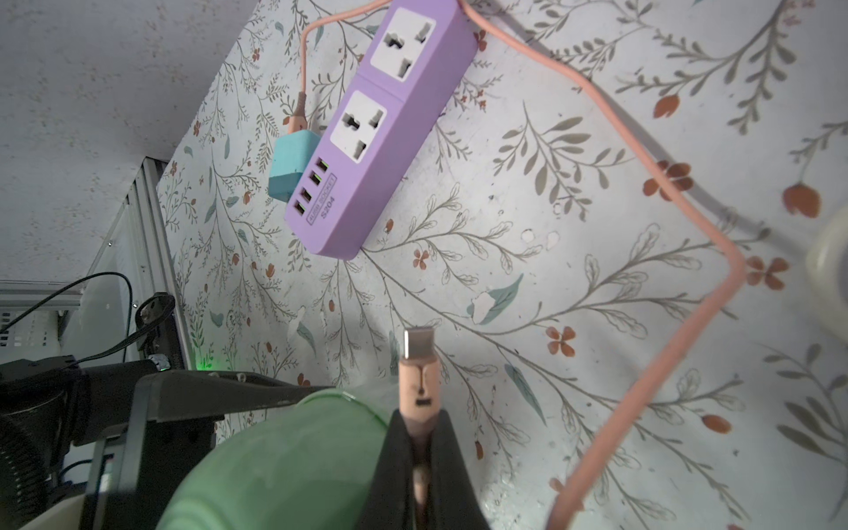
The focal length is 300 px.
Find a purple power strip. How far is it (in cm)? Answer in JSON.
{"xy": [422, 50], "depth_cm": 16.2}
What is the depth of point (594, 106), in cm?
14.5
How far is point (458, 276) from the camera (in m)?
0.17
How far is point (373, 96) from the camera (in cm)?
17.6
